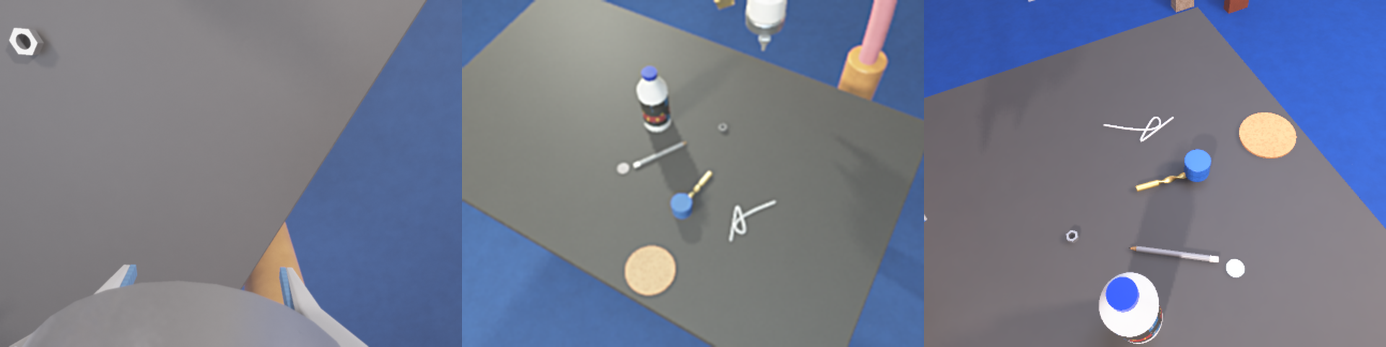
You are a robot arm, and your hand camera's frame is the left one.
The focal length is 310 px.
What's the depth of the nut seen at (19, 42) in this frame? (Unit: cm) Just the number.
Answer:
21.5
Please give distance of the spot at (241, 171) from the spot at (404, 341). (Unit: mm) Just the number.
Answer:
1689
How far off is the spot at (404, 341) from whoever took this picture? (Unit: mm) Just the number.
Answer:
1491
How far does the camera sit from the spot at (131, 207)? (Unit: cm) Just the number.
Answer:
26.9
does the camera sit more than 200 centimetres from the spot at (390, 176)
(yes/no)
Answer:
no
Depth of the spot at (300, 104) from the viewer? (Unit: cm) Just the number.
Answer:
23.6
